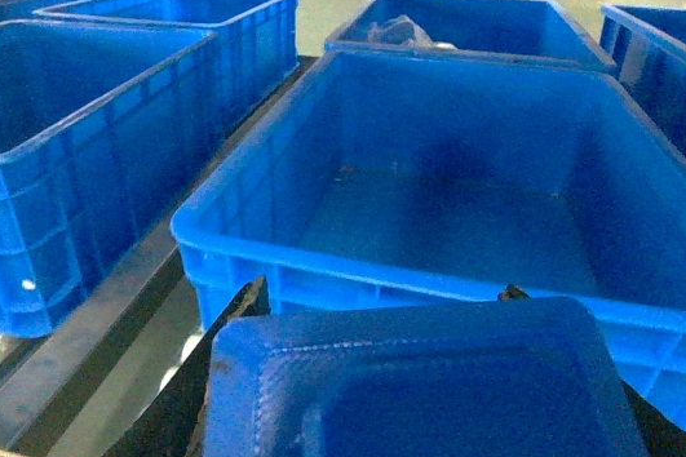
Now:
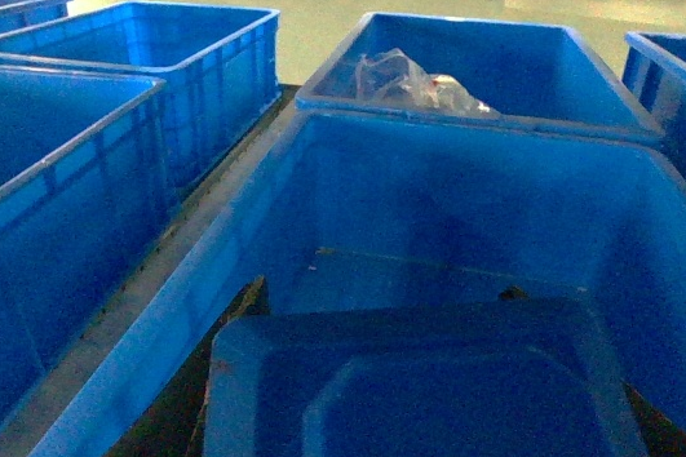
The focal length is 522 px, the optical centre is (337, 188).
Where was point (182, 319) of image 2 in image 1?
[265, 153]
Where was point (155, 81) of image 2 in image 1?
[209, 32]
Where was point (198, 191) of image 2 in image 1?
[236, 132]
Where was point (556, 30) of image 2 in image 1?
[541, 3]
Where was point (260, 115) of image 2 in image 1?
[283, 80]
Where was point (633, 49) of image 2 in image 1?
[608, 18]
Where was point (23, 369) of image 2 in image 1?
[126, 230]
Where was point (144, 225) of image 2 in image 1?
[199, 147]
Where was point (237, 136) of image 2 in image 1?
[265, 93]
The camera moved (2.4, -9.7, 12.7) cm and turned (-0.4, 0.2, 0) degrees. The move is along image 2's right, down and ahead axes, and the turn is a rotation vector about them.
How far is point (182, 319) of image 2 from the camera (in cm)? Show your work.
Same point in image 1: (265, 153)
Lens distortion: small
Without the rotation = (265, 153) rotated by (0.4, -0.2, 0) degrees = (263, 149)
Disparity in y = 149 - 319 = -170 px
Pixels from centre = 149 - 188 = -39 px
Depth = (focal length * move down - pixels from centre * move ahead) / disparity = (522 * (-9.7) - (-39) * 12.7) / (-170) = (-5063.4 - (-495.3)) / (-170) = -4568.1 / (-170) = 26.9 cm
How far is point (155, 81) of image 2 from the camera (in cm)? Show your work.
Same point in image 1: (209, 32)
Lens distortion: small
Without the rotation = (209, 32) rotated by (0.4, -0.2, 0) degrees = (207, 28)
Disparity in y = 28 - 81 = -53 px
Pixels from centre = 28 - 188 = -160 px
Depth = (focal length * move down - pixels from centre * move ahead) / disparity = (522 * (-9.7) - (-160) * 12.7) / (-53) = (-5063.4 - (-2032)) / (-53) = -3031.4 / (-53) = 57.2 cm
